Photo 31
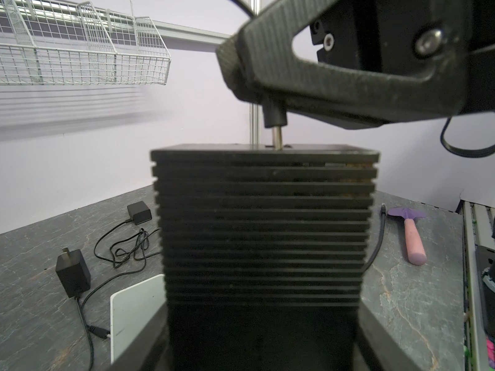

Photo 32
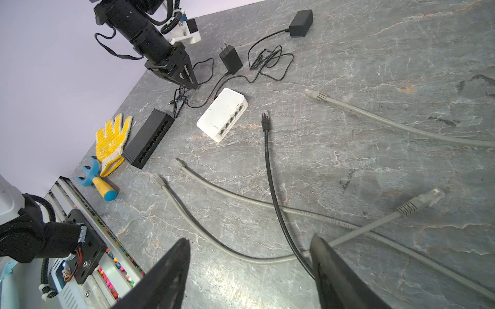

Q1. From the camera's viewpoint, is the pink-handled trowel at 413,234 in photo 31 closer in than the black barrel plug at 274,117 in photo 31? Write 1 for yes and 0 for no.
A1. 0

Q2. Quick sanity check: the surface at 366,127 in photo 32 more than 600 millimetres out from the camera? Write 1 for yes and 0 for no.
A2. 0

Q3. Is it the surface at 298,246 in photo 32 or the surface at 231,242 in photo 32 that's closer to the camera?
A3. The surface at 298,246 in photo 32.

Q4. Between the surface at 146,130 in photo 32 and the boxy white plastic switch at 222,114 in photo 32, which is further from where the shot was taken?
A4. The surface at 146,130 in photo 32.

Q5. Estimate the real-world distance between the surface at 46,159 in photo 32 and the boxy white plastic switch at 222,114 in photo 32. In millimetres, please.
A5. 621 millimetres.

